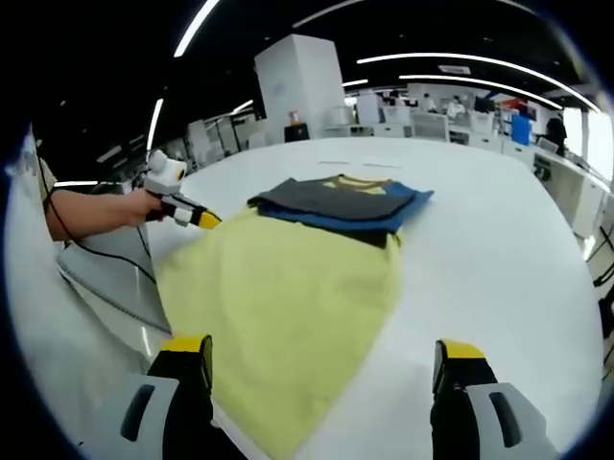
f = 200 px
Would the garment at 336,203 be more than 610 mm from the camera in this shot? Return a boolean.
false
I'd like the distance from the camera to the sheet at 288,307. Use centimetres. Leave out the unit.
17.4
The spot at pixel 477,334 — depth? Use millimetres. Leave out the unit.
109
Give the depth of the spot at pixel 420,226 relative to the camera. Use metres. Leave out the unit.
0.234
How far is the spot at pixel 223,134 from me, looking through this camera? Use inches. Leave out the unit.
176.9
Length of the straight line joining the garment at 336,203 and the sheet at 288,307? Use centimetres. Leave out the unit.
18.9
